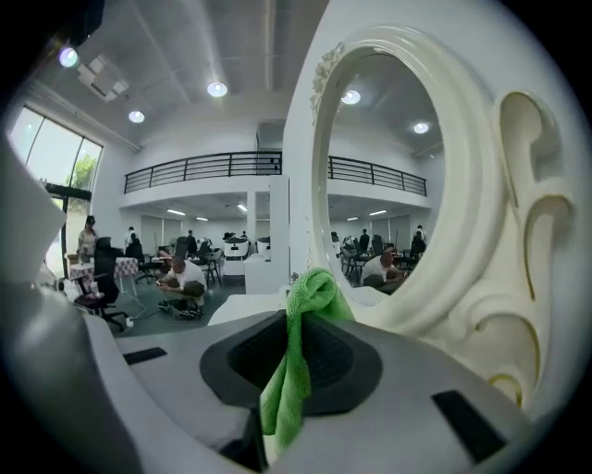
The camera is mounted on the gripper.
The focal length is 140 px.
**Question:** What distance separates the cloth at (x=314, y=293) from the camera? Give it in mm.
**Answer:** Maybe 105 mm.

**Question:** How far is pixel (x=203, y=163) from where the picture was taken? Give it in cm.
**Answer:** The camera is 351.6 cm from pixel (x=203, y=163).

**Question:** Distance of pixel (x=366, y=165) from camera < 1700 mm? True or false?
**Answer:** false

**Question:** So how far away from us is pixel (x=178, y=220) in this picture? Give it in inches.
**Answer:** 166.3 in from the camera.

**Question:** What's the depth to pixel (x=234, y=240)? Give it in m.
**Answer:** It's 2.955 m away.

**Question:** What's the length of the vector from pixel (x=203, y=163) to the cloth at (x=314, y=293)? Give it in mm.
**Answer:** Close to 5081 mm.

